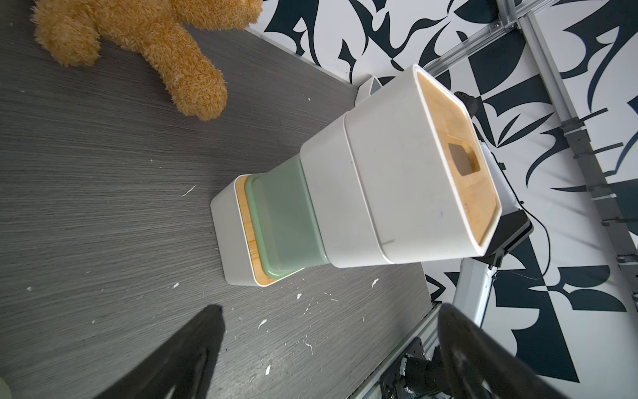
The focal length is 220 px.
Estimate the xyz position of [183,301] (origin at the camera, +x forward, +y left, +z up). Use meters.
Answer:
(0.281, 0.178, -0.129)

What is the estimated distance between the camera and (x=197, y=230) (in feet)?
1.026

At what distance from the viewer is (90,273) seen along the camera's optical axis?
23.3 cm

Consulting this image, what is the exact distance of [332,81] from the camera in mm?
668

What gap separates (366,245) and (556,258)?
2.384ft

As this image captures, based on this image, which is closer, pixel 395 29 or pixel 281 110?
pixel 281 110

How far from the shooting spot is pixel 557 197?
0.591 metres

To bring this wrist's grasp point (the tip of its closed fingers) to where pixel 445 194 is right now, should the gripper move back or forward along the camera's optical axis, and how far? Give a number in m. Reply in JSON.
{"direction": "forward", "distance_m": 0.036}

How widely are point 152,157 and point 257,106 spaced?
209 mm

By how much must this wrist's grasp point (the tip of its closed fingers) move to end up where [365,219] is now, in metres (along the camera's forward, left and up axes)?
(0.076, -0.031, 0.031)

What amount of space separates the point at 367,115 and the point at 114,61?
355mm

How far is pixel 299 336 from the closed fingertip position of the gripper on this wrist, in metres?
0.338

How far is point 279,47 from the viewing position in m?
0.573

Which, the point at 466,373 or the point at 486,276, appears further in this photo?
the point at 486,276

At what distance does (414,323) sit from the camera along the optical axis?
635 millimetres

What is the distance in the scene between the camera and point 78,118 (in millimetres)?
257

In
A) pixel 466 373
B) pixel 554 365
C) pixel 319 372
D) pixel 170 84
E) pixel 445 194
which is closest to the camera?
pixel 466 373

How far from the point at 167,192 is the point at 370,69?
0.690 metres

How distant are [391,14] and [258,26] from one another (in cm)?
33.6

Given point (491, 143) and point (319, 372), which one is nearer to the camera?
point (319, 372)

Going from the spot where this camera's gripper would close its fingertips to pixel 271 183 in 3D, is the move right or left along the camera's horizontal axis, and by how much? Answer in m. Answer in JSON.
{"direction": "left", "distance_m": 0.060}

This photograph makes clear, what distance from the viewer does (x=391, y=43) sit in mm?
664

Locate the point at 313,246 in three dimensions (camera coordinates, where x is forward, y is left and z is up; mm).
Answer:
(209, 11, -48)

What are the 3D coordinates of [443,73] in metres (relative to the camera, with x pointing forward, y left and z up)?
(0.785, -0.416, 0.389)

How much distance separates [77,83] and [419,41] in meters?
0.779

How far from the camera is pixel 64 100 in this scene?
9.93 inches

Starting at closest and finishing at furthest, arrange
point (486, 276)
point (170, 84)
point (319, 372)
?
point (170, 84) → point (319, 372) → point (486, 276)
